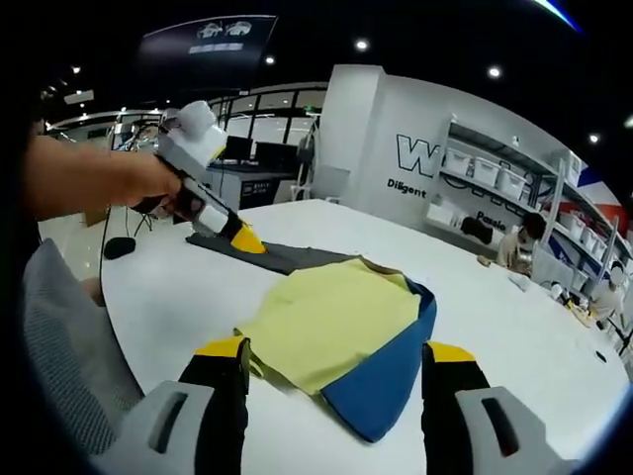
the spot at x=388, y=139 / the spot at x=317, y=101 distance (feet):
5.4
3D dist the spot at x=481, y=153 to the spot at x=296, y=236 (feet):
8.6
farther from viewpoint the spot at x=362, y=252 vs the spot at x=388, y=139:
spot at x=388, y=139
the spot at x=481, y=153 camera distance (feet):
6.2
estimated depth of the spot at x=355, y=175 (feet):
8.1
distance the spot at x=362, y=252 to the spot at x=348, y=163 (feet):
7.0
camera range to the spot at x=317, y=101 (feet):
9.9
